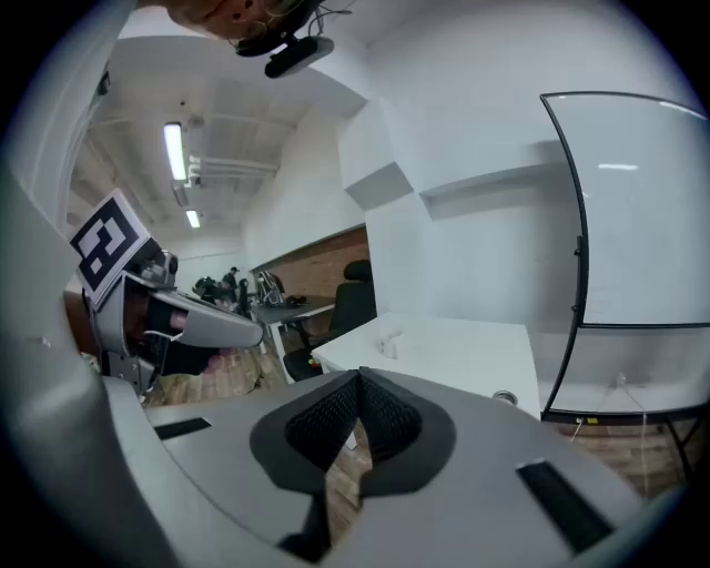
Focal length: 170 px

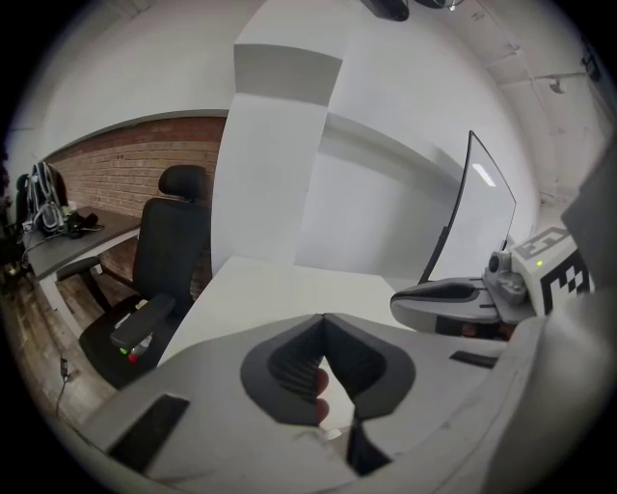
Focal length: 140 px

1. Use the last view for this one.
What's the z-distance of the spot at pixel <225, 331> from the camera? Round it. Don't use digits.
Twenty-nine centimetres
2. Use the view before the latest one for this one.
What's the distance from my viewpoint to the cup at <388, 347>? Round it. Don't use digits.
Fifty-five centimetres
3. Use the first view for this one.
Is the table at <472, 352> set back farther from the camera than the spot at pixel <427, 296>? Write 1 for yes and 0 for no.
0
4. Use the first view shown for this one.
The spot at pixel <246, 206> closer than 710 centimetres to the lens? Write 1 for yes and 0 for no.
1
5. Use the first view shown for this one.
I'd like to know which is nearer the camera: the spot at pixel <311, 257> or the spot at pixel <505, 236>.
The spot at pixel <505, 236>
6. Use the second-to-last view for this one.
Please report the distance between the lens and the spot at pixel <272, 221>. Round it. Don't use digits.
Two hundred sixty-two centimetres
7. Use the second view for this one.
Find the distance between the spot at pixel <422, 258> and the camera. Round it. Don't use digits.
Ninety-nine centimetres
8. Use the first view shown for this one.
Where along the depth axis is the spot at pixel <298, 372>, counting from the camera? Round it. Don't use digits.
Ninety-eight centimetres
